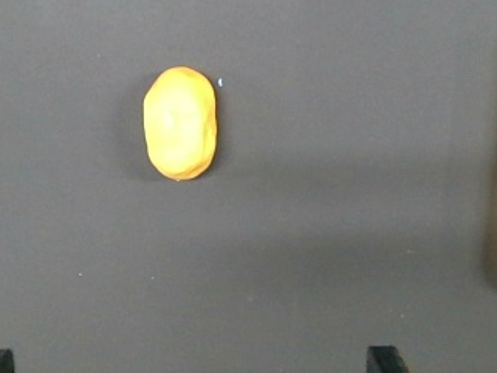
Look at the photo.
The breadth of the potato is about 62 millimetres.
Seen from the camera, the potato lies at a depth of 479 millimetres.
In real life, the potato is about 93 millimetres long.
